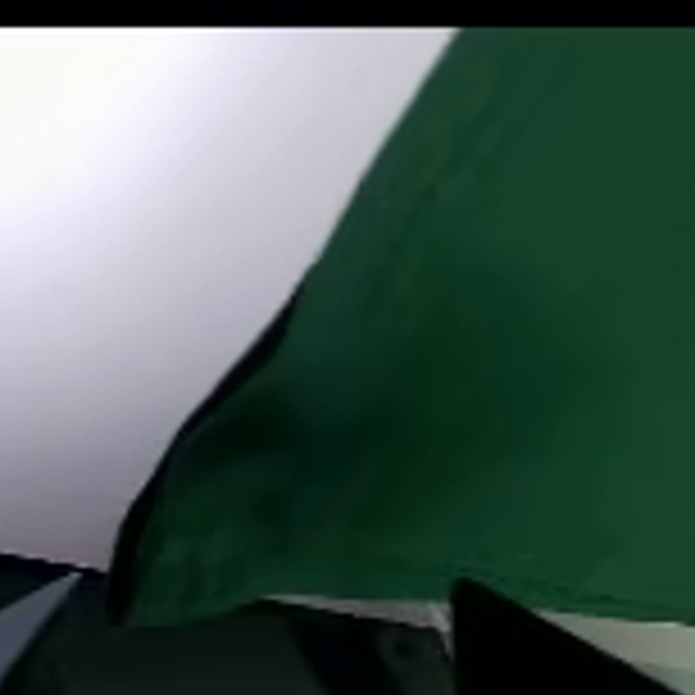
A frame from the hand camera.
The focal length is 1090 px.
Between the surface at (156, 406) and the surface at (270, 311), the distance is 23mm.
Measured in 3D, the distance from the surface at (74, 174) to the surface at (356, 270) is 50mm.
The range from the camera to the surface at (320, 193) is 161mm.
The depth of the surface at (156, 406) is 170mm.
